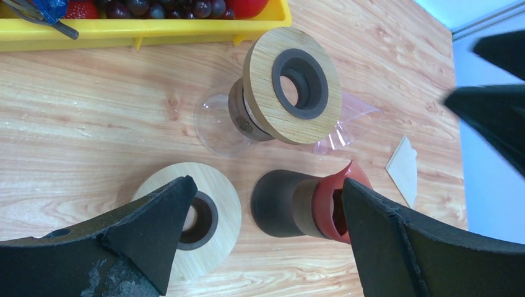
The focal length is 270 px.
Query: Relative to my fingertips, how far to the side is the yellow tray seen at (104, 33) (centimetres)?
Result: Left by 13.5 centimetres
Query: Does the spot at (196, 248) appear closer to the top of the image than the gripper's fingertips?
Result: No
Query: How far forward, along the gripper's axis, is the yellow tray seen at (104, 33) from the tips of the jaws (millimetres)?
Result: Around 135 millimetres
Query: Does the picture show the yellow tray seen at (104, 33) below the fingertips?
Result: No
